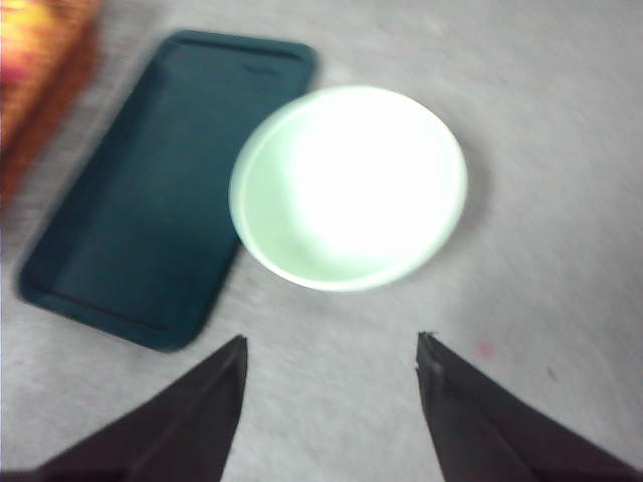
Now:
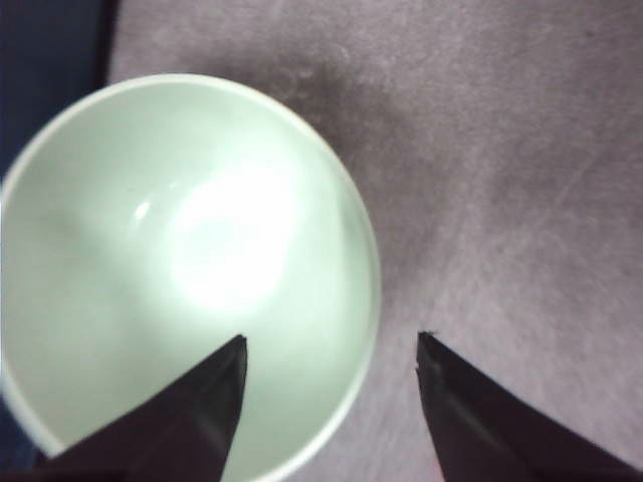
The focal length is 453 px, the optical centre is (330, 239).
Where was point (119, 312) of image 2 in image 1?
[281, 231]
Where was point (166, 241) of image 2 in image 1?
[315, 199]
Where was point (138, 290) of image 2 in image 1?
[292, 225]
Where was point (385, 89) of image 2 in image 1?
[461, 129]
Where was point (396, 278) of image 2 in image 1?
[460, 228]
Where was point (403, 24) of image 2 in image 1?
[473, 100]
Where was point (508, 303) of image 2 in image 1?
[533, 247]
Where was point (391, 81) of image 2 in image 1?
[464, 125]
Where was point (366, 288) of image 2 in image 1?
[450, 190]
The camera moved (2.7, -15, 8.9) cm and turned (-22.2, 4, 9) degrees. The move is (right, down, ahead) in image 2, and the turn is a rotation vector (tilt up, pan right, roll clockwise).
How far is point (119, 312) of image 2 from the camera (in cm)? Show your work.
In image 1: (281, 231)
Lens distortion: small
Without the rotation = (281, 231) rotated by (22.2, -4, -9) degrees = (227, 56)
Parallax in y = 56 - 312 = -256 px
Pixels from centre = 56 - 239 = -183 px
Depth = (focal length * move down - pixels from centre * move ahead) / parallax = (453 * (-15) - (-183) * 8.9) / (-256) = (-6795 - (-1628.7)) / (-256) = -5166.3 / (-256) = 20.2 cm
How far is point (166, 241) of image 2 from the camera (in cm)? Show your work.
In image 1: (315, 199)
Lens distortion: small
Without the rotation = (315, 199) rotated by (22.2, -4, -9) degrees = (257, 12)
Parallax in y = 12 - 241 = -229 px
Pixels from centre = 12 - 239 = -227 px
Depth = (focal length * move down - pixels from centre * move ahead) / parallax = (453 * (-15) - (-227) * 8.9) / (-229) = (-6795 - (-2020.3)) / (-229) = -4774.7 / (-229) = 20.9 cm
